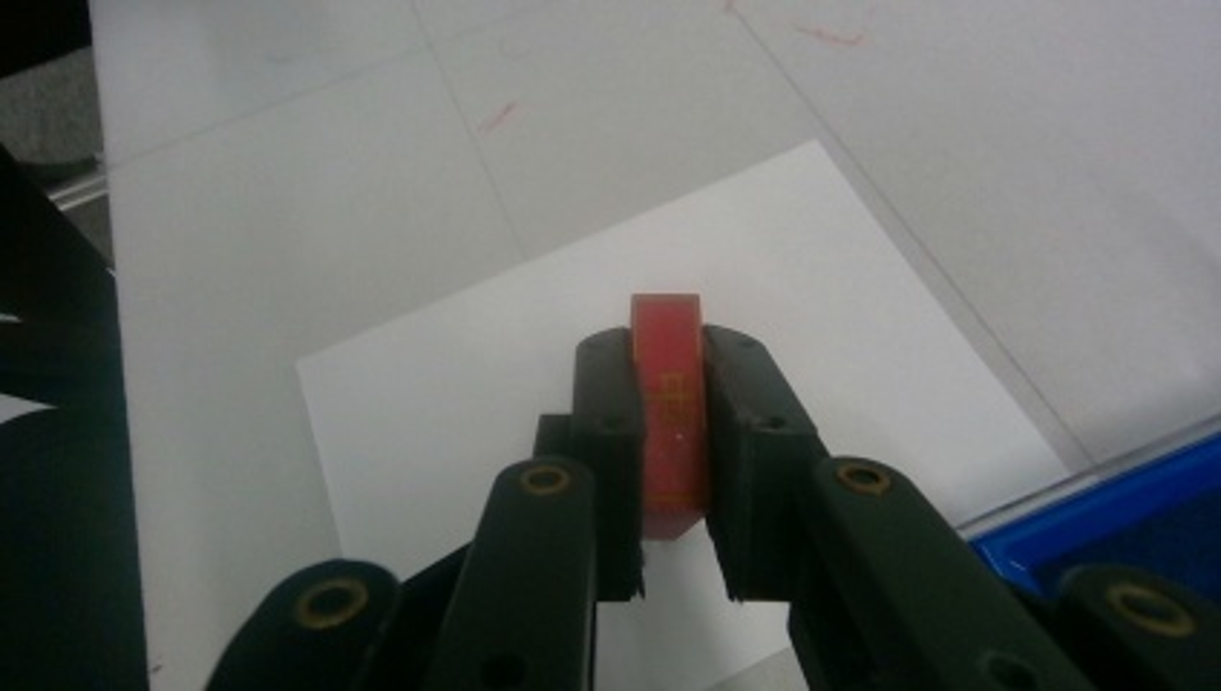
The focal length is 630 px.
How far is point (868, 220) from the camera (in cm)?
15.9
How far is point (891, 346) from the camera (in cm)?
14.5
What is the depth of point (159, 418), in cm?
15.5
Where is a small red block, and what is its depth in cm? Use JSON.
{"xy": [669, 418], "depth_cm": 9.2}
